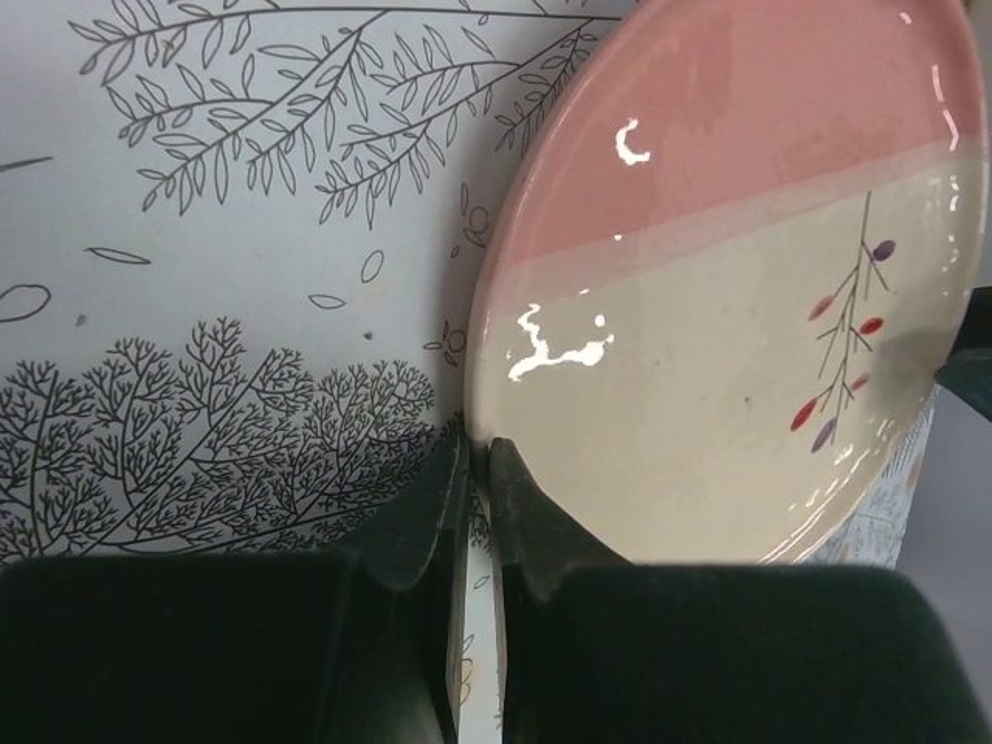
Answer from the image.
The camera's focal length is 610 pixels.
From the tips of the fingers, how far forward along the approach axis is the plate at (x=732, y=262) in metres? Around 0.058 meters forward.
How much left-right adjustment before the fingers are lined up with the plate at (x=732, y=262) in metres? Best guess: 0.074 meters to the right.
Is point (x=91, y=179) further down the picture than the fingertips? No.
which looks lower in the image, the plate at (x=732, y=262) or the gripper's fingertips The gripper's fingertips are lower in the image.
